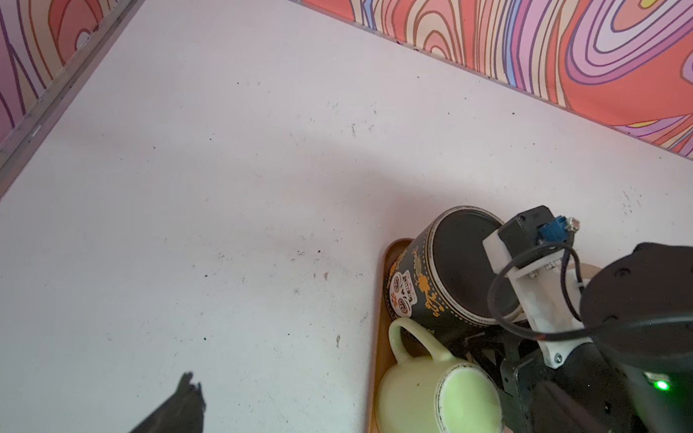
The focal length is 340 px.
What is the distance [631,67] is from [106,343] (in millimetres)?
843

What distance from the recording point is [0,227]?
1.029ft

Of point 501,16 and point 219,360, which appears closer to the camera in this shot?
point 219,360

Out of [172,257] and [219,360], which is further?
[172,257]

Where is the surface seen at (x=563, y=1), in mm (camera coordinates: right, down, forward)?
(345, -321, 516)

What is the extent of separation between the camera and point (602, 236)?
0.504 meters

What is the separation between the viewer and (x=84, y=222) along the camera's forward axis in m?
0.333

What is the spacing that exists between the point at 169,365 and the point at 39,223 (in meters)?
0.171

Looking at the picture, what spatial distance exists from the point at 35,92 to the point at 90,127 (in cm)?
10.8

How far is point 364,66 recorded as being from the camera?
0.528 metres

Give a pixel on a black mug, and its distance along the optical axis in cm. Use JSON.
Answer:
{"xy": [425, 276], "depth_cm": 29.1}

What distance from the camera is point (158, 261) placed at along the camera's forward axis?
333 millimetres

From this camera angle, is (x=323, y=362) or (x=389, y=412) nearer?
(x=389, y=412)

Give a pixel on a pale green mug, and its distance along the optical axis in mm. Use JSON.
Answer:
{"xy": [430, 412], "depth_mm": 241}

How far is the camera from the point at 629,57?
565 mm

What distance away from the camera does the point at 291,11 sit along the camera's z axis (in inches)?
21.13

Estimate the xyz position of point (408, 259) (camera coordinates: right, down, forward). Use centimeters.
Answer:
(6.1, 3.8, 32.4)

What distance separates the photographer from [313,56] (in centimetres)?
50.7

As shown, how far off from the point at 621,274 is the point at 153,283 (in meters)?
0.356
